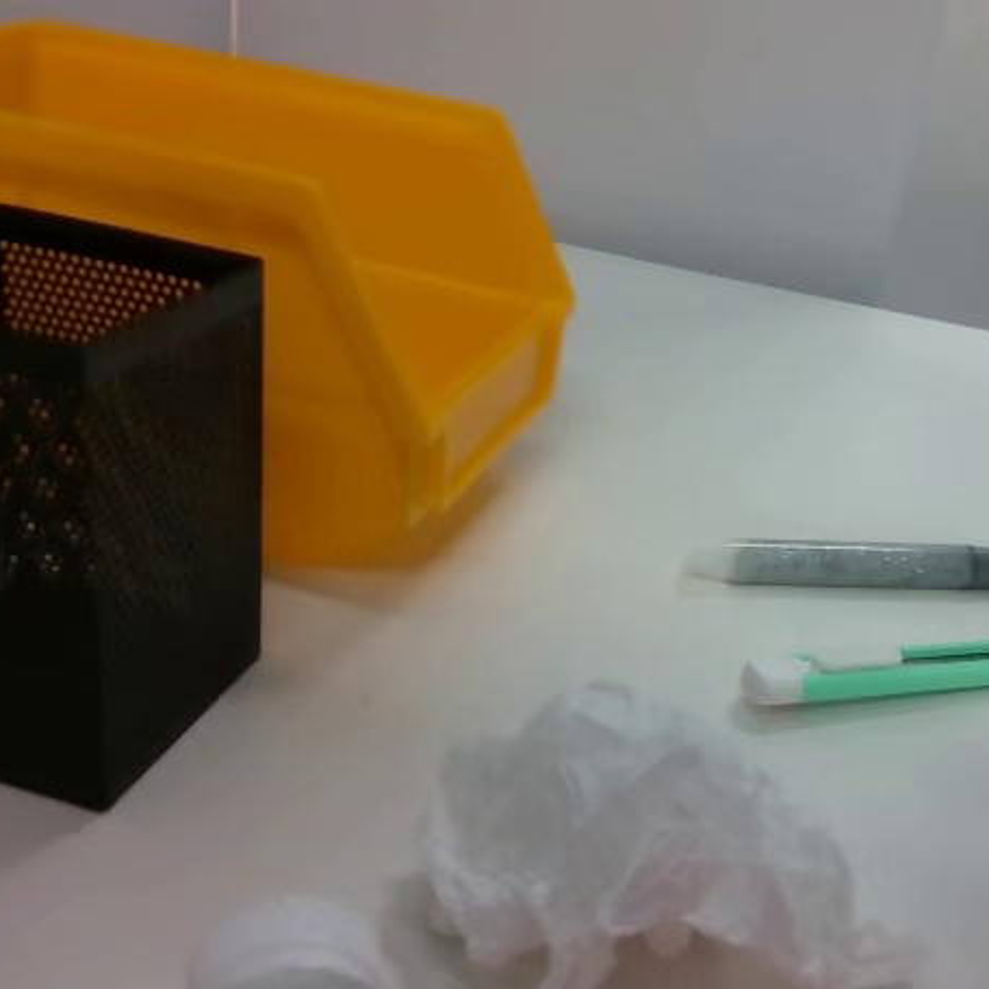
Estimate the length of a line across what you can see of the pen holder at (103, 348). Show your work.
Actual span: about 13.5 cm
Edge pixels: (101, 226), (101, 807)
Span in pixels = 807 - 226 = 581 px
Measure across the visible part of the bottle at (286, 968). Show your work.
Actual span: about 3.0 cm
Edge pixels: (191, 968), (382, 968)
Span in pixels = 382 - 191 = 191 px
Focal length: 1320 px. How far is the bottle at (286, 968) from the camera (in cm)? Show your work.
Depth = focal length * actual span / span in pixels = 1320 * 3.0 / 191 = 20.7 cm
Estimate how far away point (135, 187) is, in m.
0.347
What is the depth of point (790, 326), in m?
0.682
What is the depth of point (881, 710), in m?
0.372
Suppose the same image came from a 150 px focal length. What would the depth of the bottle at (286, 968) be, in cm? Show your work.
Depth = focal length * actual span / span in pixels = 150 * 3.0 / 191 = 2.4 cm
